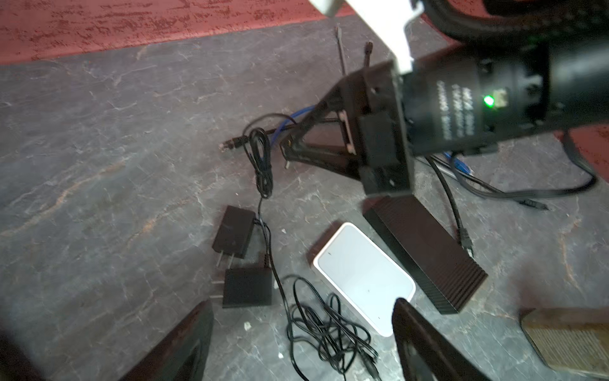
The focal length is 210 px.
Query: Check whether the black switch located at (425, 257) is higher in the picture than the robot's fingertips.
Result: yes
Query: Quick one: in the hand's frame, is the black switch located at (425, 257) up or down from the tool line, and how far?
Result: 95 mm down
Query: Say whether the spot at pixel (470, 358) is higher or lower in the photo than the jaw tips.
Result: lower
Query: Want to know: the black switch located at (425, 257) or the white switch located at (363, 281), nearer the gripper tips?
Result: the white switch
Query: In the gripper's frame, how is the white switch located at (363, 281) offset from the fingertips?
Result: 70 mm right, then 106 mm down, then 109 mm forward
